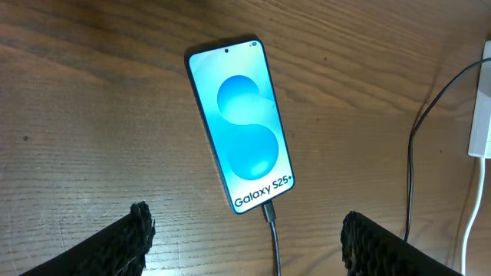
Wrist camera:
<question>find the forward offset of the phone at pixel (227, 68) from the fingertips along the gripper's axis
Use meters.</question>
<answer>0.153</answer>
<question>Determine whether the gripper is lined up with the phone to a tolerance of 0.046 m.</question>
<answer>yes</answer>
